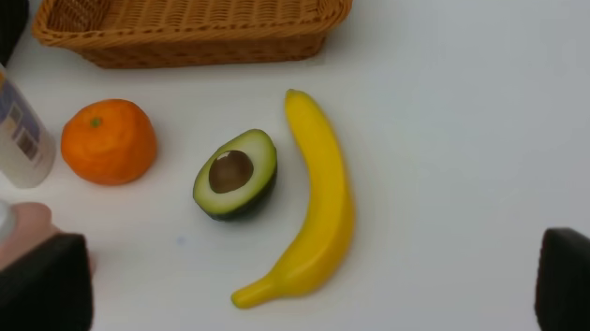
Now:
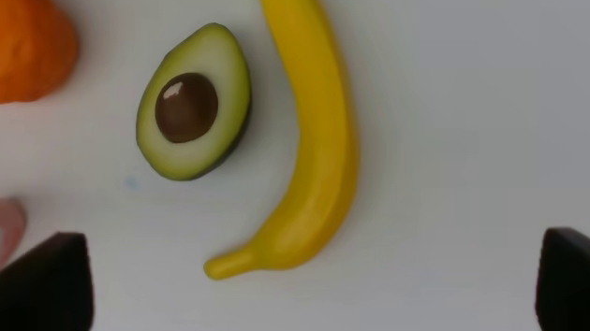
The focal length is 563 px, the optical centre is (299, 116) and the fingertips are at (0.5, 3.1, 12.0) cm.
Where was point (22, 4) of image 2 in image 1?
[131, 109]
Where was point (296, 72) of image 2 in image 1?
[309, 149]
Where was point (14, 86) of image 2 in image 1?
[114, 158]
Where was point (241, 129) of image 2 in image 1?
[268, 186]
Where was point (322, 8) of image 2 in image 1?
[329, 119]
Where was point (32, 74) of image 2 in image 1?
[127, 153]
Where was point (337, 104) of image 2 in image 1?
[337, 166]
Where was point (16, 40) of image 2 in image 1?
[122, 129]
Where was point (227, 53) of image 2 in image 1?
[261, 143]
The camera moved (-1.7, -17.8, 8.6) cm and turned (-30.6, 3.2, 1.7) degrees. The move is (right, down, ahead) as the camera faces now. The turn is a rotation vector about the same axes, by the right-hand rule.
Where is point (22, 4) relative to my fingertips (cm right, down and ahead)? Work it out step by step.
In image 1: (131, 109)
Lens distortion: small
With the camera's turn undone = (131, 109) rotated by (30.6, -3.2, -1.7) degrees = (58, -223)
Disparity in y = -223 - 4 = -227 px
Pixels from centre = -223 - 116 = -339 px
Depth = (focal length * move down - pixels from centre * move ahead) / disparity = (563 * (-17.8) - (-339) * 8.6) / (-227) = (-10021.4 - (-2915.4)) / (-227) = -7106 / (-227) = 31.3 cm
Right of the camera ~ -15.1 cm
Down from the camera ~ -6.1 cm
Offset = (right, down, depth) - fingertips = (-15.1, -6.1, 31.3) - (0.5, 3.1, 12.0) = (-15.6, -9.2, 19.3) cm
Between the fingers? no
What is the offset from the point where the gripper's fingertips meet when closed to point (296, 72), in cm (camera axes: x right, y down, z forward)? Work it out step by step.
In image 1: (309, 149)
Lens distortion: small
With the camera's turn undone = (309, 149) rotated by (30.6, -3.2, -1.7) degrees = (272, -174)
Disparity in y = -174 - 72 = -246 px
Pixels from centre = -174 - 116 = -290 px
Depth = (focal length * move down - pixels from centre * move ahead) / disparity = (563 * (-17.8) - (-290) * 8.6) / (-246) = (-10021.4 - (-2494)) / (-246) = -7527.4 / (-246) = 30.6 cm
Right of the camera = (x - centre x) * depth / focal length = (296 - 299) * 30.6 / 563 = -0.2 cm
Down from the camera = (y - centre y) * depth / focal length = (72 - 116) * 30.6 / 563 = -2.4 cm
Offset = (right, down, depth) - fingertips = (-0.2, -2.4, 30.6) - (0.5, 3.1, 12.0) = (-0.7, -5.5, 18.6) cm
Between the fingers? no
